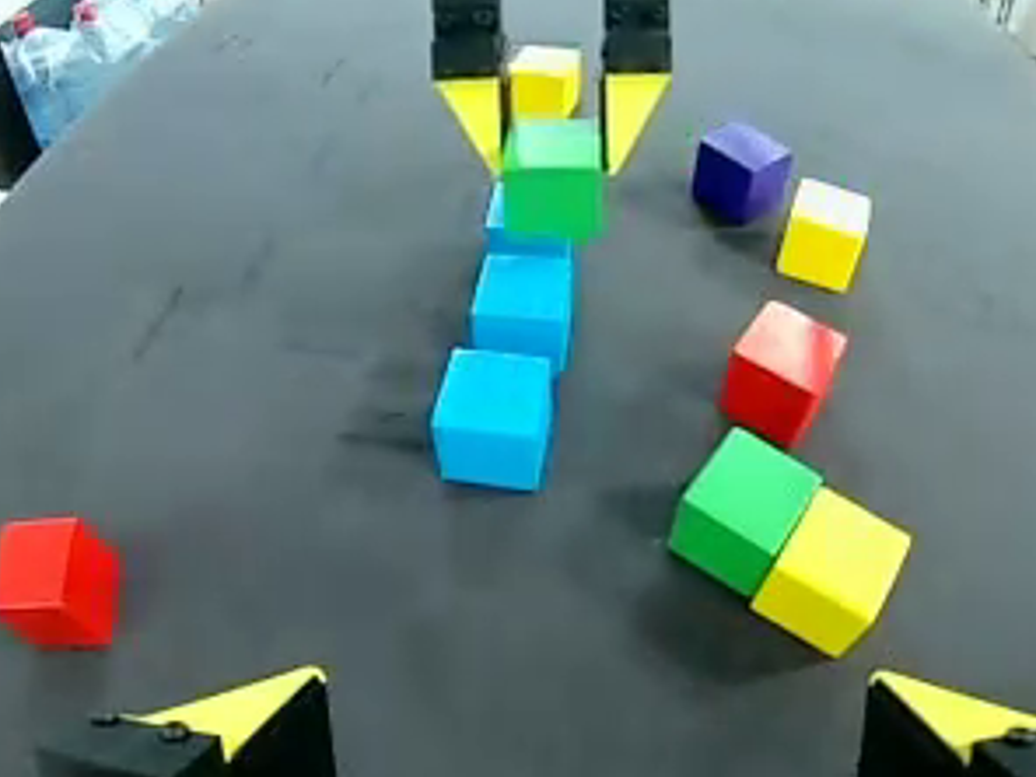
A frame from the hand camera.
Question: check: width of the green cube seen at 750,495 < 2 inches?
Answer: yes

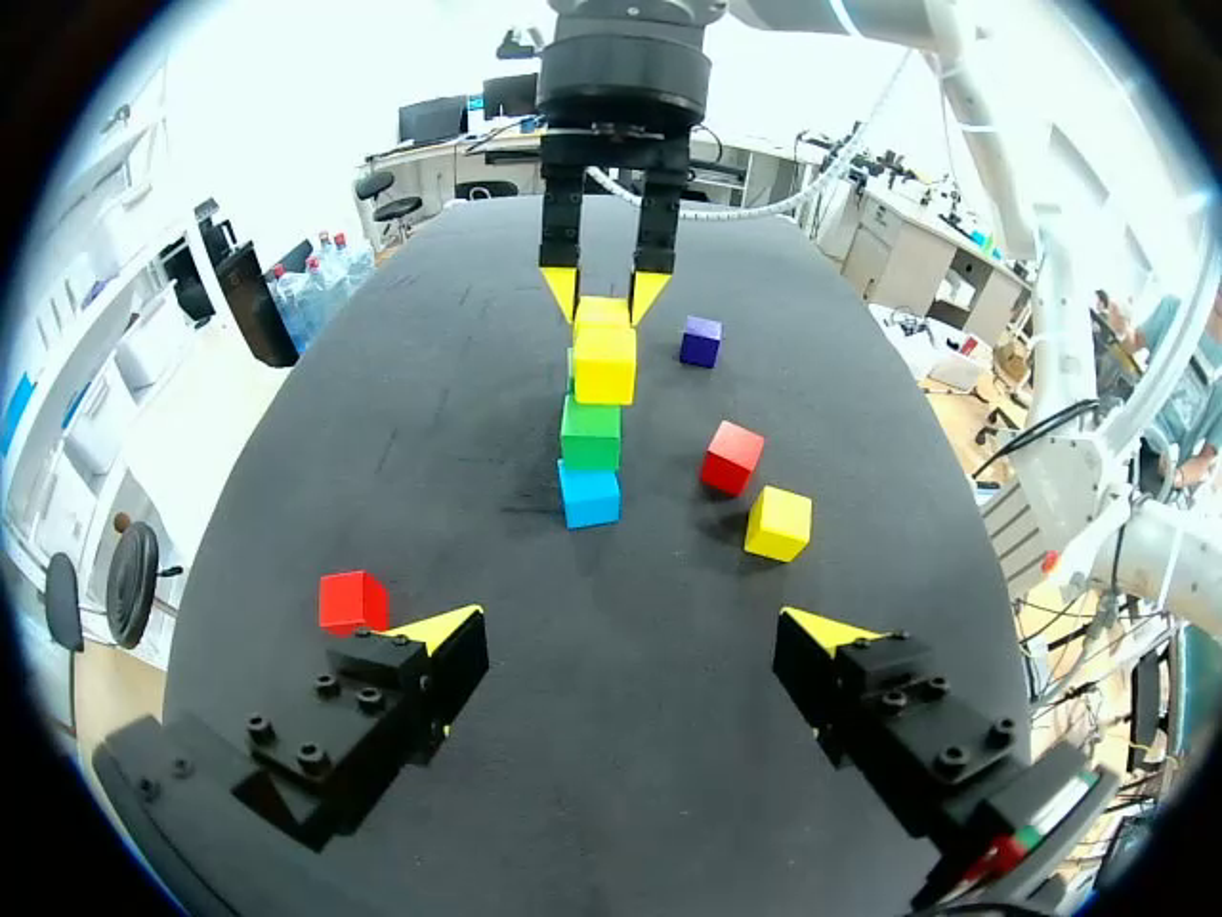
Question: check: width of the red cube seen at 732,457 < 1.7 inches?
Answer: yes

